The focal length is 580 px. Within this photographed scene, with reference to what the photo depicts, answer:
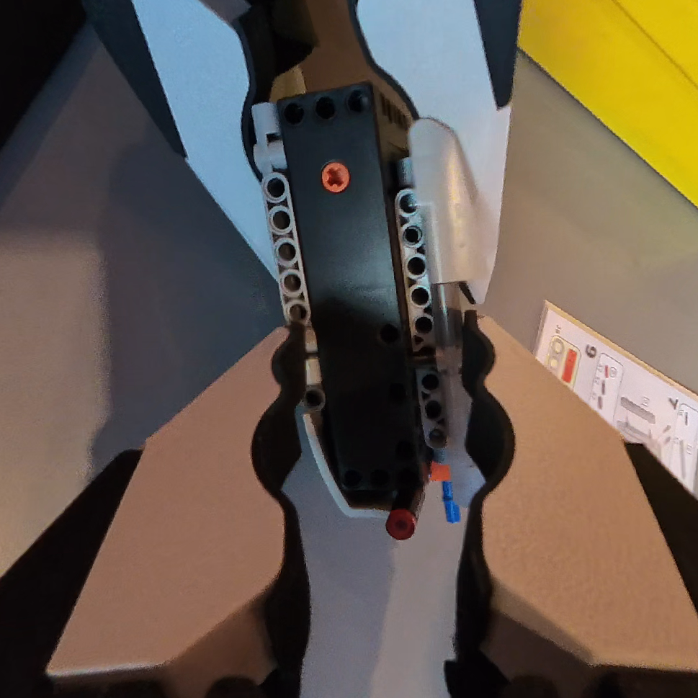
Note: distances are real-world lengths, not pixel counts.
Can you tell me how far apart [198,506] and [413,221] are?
0.304 feet

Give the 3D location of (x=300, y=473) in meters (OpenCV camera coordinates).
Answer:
(-0.016, 0.044, 0.203)

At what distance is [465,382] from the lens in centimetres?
13.3

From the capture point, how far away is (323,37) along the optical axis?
0.232 meters

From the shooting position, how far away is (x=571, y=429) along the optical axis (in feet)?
0.306

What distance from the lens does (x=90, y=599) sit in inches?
2.79

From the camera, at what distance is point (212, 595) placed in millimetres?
70

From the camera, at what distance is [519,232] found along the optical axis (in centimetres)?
26.4

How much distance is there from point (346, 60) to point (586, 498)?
0.686ft

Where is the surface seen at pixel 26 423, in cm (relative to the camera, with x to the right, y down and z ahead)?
(-9.0, 2.2, 17.0)

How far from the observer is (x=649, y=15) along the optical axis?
0.763 feet

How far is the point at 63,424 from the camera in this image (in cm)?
17.4

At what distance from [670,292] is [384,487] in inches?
9.21

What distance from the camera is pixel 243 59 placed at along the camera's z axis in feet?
0.465

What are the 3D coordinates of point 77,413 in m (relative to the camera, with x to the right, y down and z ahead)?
(-0.078, 0.019, 0.176)
